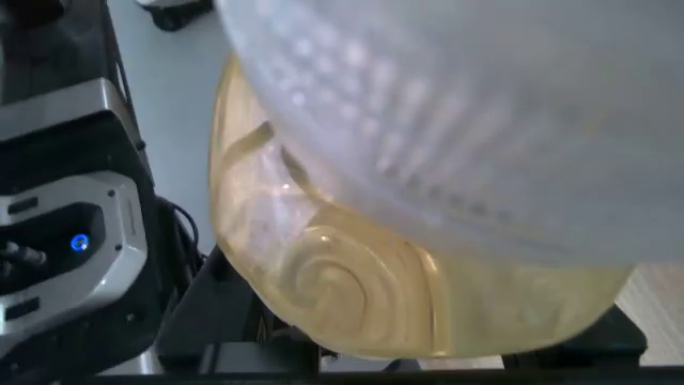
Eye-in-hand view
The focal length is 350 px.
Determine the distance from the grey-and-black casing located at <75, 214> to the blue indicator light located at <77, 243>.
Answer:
29 millimetres
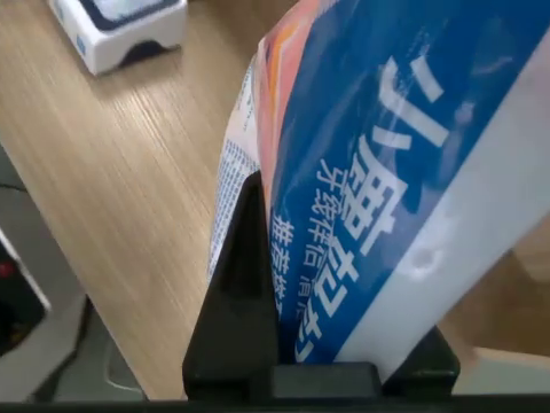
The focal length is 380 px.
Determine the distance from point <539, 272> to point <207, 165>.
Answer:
332 millimetres
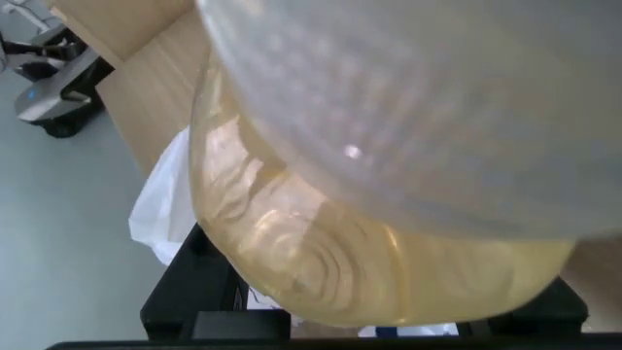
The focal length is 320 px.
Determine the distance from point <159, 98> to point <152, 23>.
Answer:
156 millimetres
